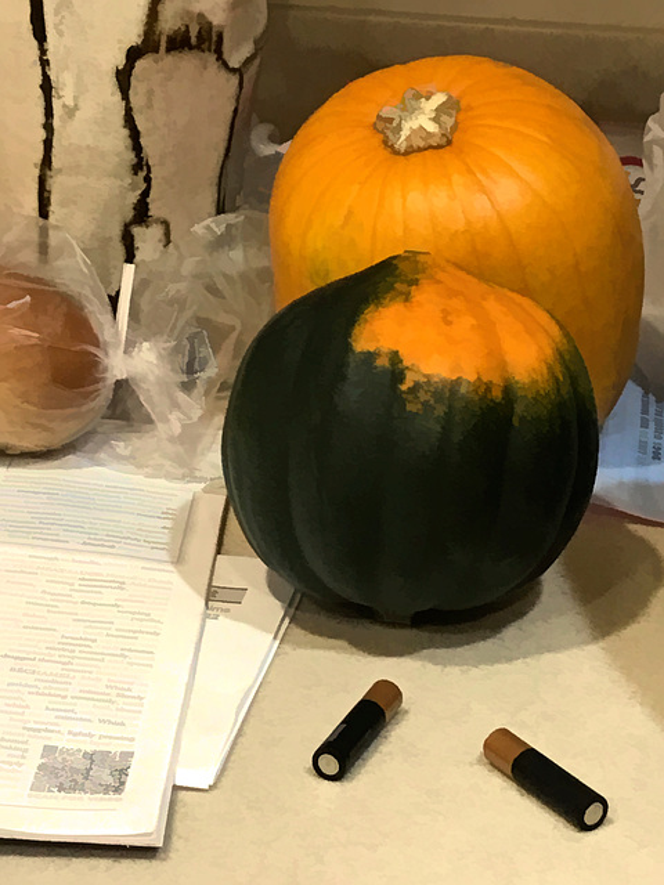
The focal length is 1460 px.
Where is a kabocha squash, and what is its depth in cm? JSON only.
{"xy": [410, 440], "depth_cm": 58.2}
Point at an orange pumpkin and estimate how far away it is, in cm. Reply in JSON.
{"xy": [469, 197], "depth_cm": 66.3}
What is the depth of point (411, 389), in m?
0.581
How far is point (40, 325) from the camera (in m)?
0.719
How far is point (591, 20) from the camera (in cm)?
83.2
